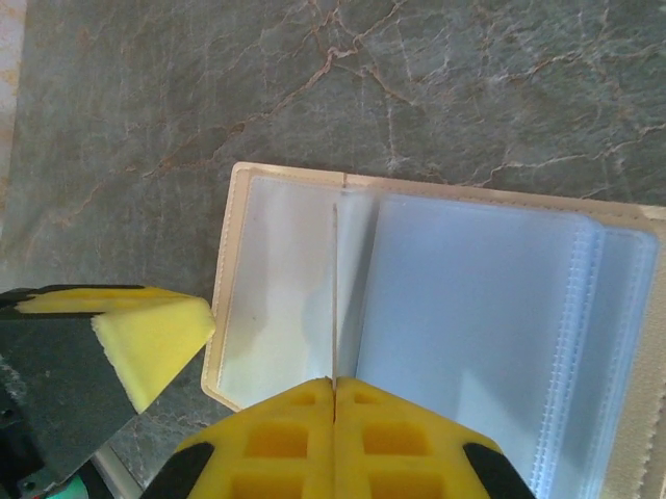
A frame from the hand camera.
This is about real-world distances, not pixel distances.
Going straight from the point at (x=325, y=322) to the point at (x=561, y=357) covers 0.074 meters.
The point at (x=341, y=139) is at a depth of 0.150 meters.
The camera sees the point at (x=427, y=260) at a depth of 0.116 meters.
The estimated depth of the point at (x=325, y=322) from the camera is 0.142 meters.
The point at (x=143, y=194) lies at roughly 0.244 meters from the camera.
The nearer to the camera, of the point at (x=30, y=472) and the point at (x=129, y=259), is the point at (x=30, y=472).
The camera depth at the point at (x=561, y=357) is 0.095 meters.
